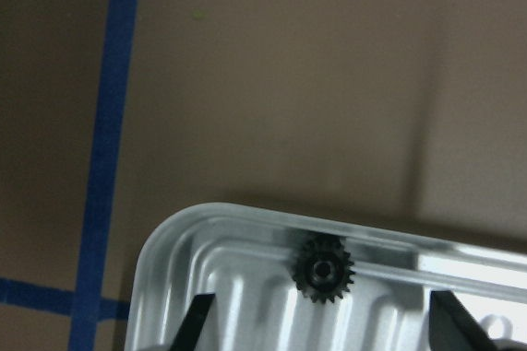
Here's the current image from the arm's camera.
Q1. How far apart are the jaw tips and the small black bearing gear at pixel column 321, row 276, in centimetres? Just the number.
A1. 2.0

